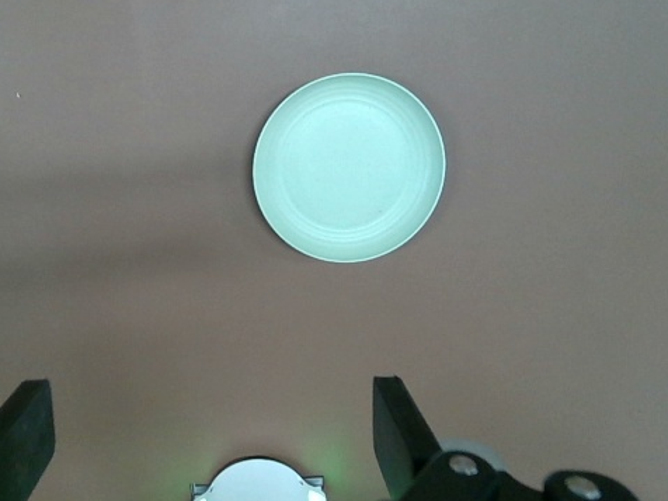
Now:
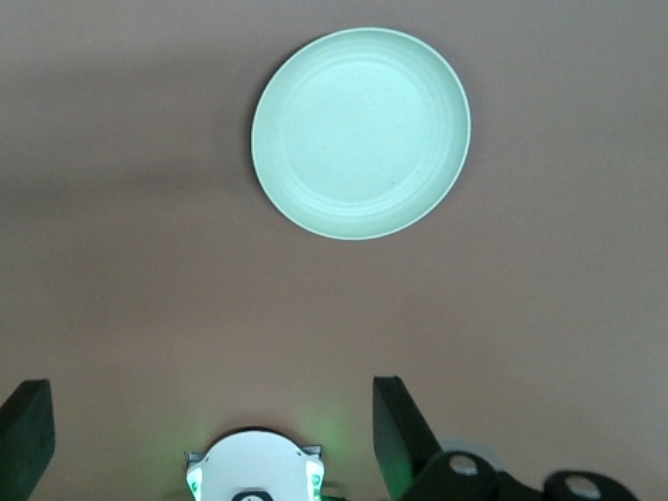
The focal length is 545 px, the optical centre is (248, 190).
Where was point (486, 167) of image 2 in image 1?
[463, 196]
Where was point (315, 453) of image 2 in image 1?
[317, 485]
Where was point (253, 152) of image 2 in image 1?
[254, 183]
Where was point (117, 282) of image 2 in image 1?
[129, 307]
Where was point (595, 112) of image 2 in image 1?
[556, 146]
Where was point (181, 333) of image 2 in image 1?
[188, 358]
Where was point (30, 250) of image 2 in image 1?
[51, 276]
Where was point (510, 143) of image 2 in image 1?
[482, 175]
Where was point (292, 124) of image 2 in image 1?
[289, 158]
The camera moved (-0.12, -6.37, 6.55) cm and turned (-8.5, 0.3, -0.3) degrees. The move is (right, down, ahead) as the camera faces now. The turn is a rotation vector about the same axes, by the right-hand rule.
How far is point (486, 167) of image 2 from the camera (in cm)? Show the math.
Match in image 1: (463, 196)
Lens distortion: small
With the camera's turn undone = (463, 196) rotated by (8.5, -0.3, 0.3) degrees = (462, 116)
Shift in y = 116 - 167 = -51 px
Pixels from centre = 116 - 190 = -74 px
Depth = (focal length × move down - pixels from centre × move ahead) / shift = (545 × (-6.37) - (-74) × 6.55) / (-51) = (-3471.65 - (-484.7)) / (-51) = -2986.95 / (-51) = 58.6 cm
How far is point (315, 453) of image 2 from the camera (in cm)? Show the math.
Match in image 1: (317, 485)
Lens distortion: small
With the camera's turn undone = (317, 485) rotated by (8.5, -0.3, 0.3) degrees = (308, 388)
Shift in y = 388 - 453 = -65 px
Pixels from centre = 388 - 190 = 198 px
Depth = (focal length × move down - pixels from centre × move ahead) / shift = (545 × (-6.37) - 198 × 6.55) / (-65) = (-3471.65 - 1296.9) / (-65) = -4768.55 / (-65) = 73.4 cm
